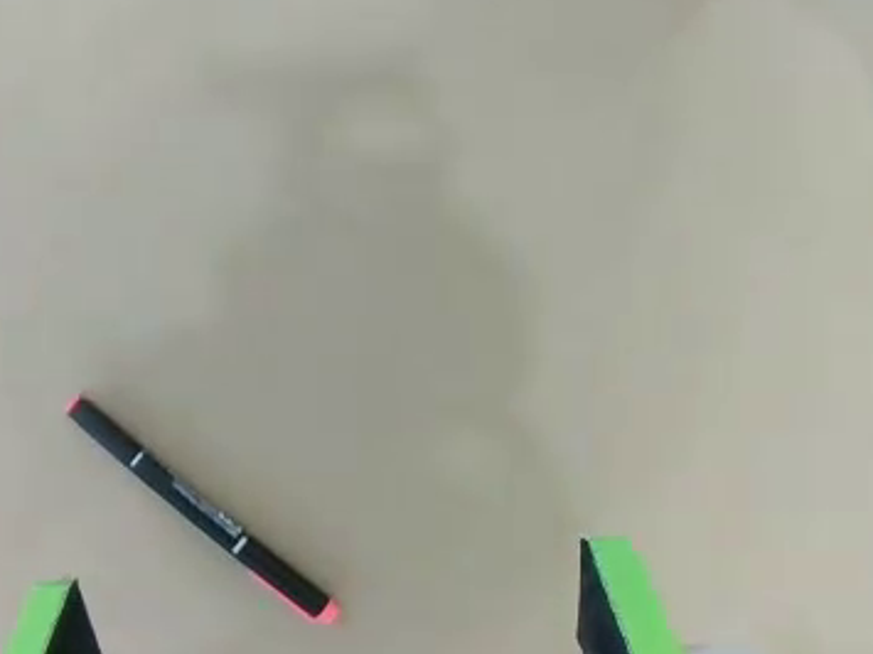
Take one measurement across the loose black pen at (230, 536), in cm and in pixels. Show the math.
Physical size ~ 13.6 cm
Edge pixels: (69, 404), (332, 619)
Size in pixels = sqrt((332 - 69)**2 + (619 - 404)**2) = 340 px
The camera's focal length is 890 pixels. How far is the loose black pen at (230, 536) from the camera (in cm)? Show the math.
Depth = focal length * physical size / size in pixels = 890 * 13.6 / 340 = 35.6 cm
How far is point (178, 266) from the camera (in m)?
0.339
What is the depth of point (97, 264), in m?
0.341
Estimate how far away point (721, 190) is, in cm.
32.4
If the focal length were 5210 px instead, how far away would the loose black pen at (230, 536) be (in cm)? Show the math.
Depth = focal length * physical size / size in pixels = 5210 * 13.6 / 340 = 208.4 cm
